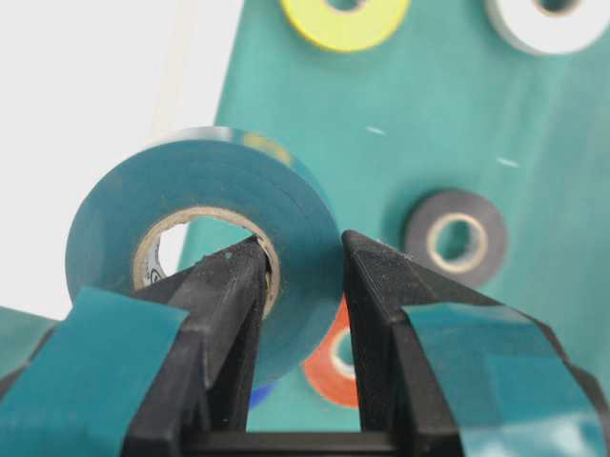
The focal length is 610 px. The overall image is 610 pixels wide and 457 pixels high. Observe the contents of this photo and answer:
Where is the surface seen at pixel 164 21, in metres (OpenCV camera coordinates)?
(-0.081, -0.126, 0.376)

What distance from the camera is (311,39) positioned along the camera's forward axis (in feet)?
1.20

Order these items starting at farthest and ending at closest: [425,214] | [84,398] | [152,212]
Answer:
1. [425,214]
2. [152,212]
3. [84,398]

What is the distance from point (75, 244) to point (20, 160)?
271 mm

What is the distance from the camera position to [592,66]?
1.305ft

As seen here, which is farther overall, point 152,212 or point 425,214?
point 425,214

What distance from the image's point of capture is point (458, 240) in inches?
16.07

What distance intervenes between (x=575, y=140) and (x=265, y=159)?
0.33 m

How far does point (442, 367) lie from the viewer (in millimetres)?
85

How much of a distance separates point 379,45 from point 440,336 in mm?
321

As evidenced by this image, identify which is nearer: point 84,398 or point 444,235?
point 84,398

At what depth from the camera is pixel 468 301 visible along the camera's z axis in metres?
0.11

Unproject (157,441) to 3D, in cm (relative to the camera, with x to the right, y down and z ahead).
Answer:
(-1.5, 2.4, 6.6)

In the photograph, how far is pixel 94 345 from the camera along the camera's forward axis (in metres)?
0.08

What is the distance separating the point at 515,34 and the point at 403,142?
93 mm

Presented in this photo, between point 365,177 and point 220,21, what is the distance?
133mm

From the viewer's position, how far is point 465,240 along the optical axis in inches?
16.07

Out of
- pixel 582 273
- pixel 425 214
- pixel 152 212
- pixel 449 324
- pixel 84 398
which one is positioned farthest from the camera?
pixel 582 273

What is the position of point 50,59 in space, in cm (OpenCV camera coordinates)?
(-15.0, -10.2, 37.2)

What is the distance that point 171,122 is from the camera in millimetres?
387

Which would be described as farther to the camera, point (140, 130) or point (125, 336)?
point (140, 130)

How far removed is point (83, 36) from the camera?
14.64 inches

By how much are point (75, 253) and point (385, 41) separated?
0.29 m
